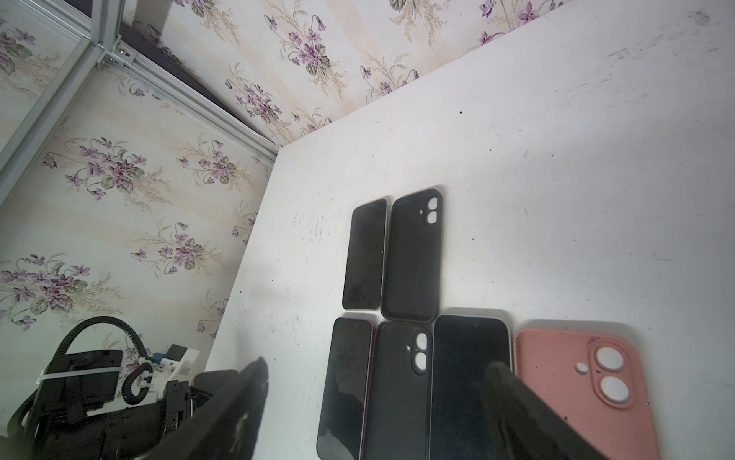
1. The exposed phone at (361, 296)'s position minus the fingertip position, in camera axes x right, y down, z forward, units of inches: what is it?
-0.6, 1.4, 9.9
